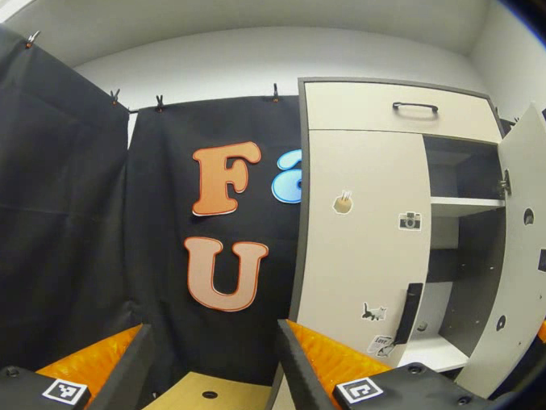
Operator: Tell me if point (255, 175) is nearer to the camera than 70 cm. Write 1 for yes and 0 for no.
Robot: 0
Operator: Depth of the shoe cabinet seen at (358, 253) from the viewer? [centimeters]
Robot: Around 46.3 cm.
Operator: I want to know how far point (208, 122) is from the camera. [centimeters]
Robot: Around 110.9 cm.
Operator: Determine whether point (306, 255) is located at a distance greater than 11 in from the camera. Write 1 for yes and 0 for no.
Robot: 1
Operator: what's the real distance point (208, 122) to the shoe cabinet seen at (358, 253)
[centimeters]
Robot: Around 95.4 cm.
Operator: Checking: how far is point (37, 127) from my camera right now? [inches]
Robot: Around 20.5 in.
